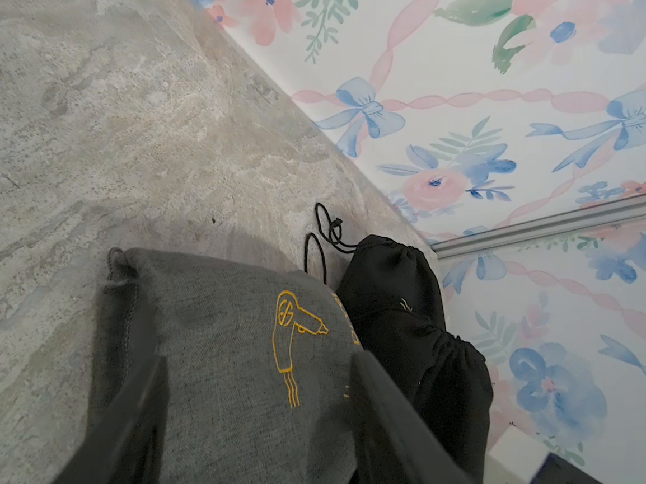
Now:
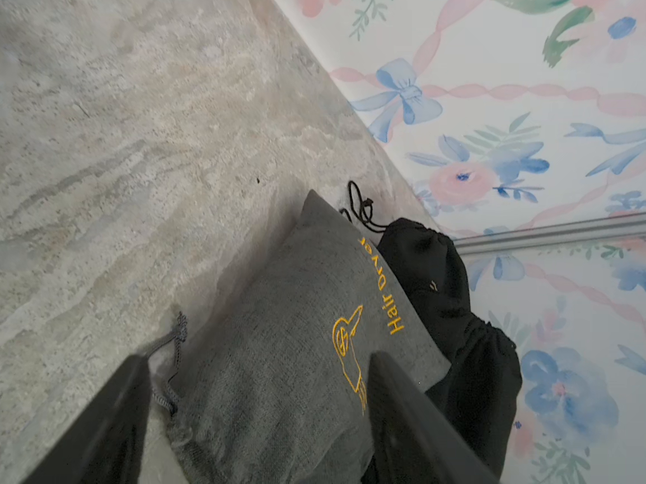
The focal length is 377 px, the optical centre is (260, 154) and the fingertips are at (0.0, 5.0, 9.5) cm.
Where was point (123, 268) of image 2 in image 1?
[63, 338]
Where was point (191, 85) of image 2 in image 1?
[134, 136]
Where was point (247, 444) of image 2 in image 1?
out of view
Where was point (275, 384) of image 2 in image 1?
[221, 439]
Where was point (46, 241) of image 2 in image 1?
out of view
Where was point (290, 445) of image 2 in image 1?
out of view
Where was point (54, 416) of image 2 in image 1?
out of view
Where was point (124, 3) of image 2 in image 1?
[56, 64]
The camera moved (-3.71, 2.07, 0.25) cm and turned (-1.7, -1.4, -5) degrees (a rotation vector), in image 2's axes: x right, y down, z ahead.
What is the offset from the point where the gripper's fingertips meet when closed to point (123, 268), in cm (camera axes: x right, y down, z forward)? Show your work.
In image 1: (63, 338)
Lens distortion: small
With the camera's turn undone = (63, 338) rotated by (1.7, 1.4, 5) degrees = (63, 305)
Parallax in x = 63 - 123 = -60 px
Pixels from centre = 63 - 260 = -197 px
Depth = (focal length * move right - pixels from centre * move ahead) / parallax = (377 * (-3.71) - (-197) * 0.25) / (-60) = (-1398.67 - (-49.25)) / (-60) = -1349.42 / (-60) = 22.5 cm
Right of the camera: about -8.1 cm
Down from the camera: about 6.4 cm
From the fingertips = (right, down, depth) - fingertips = (-8.1, 6.4, 22.5) - (0.0, 5.0, 9.5) = (-8.1, 1.4, 13.0) cm
Between the fingers? no
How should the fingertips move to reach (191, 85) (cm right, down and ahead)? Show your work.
In image 1: (134, 136)
Lens distortion: small
With the camera's turn undone = (134, 136) rotated by (1.7, 1.4, 5) degrees = (146, 115)
Parallax in x = 146 - 191 = -45 px
Pixels from centre = 146 - 260 = -114 px
Depth = (focal length * move right - pixels from centre * move ahead) / parallax = (377 * (-3.71) - (-114) * 0.25) / (-45) = (-1398.67 - (-28.5)) / (-45) = -1370.17 / (-45) = 30.4 cm
Right of the camera: about -5.6 cm
Down from the camera: about -5.2 cm
From the fingertips = (right, down, depth) - fingertips = (-5.6, -5.2, 30.4) - (0.0, 5.0, 9.5) = (-5.6, -10.2, 20.9) cm
Between the fingers? no
